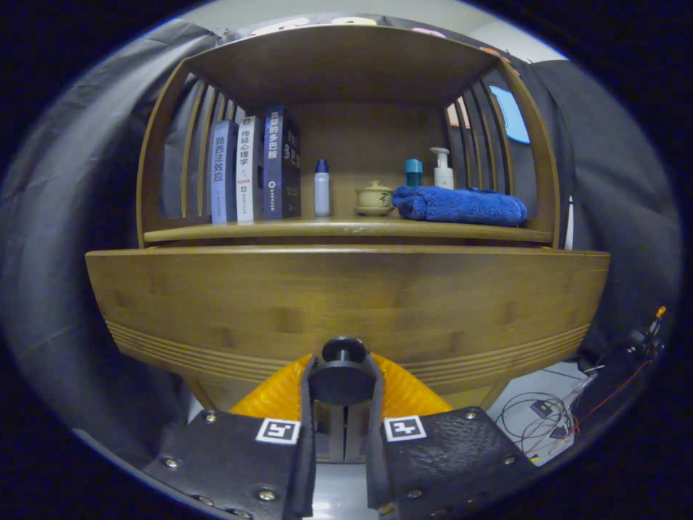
| point (x=416, y=330) z-depth (m) | 0.153 |
| point (x=441, y=209) vs point (x=382, y=213) closest | point (x=441, y=209) |
| estimated depth of point (x=257, y=273) (m) | 0.145 |
| point (x=495, y=325) depth value (m) | 0.155 |
| point (x=503, y=359) to point (x=416, y=330) straight line (m) | 0.106 |
| lens-to-point (x=226, y=336) distance (m) | 0.155 |
